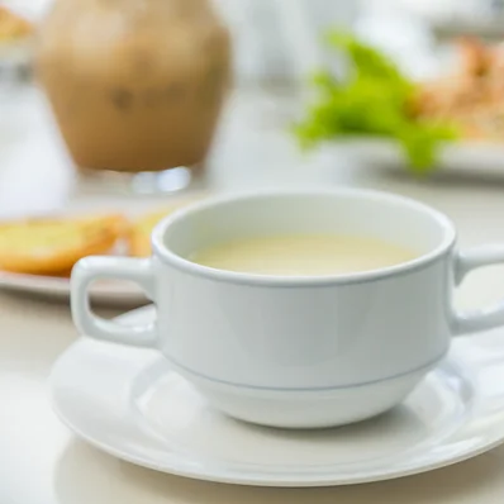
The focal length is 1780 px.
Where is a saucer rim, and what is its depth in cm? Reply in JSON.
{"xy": [299, 480], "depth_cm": 58.1}
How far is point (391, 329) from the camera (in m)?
0.61
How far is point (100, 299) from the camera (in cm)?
74.5
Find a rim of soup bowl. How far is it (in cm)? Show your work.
Pixel: (303, 280)
Edges: (153, 245), (455, 237)
Apparent span = √((455 − 153)² + (245 − 237)²) = 302 px
True span ≈ 10.5 cm
Distance from the camera = focal length × true span / apparent span = 1780 × 10.5 / 302 = 61.9 cm
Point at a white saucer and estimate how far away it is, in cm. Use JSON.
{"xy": [267, 456], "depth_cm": 61.0}
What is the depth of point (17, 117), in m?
1.13
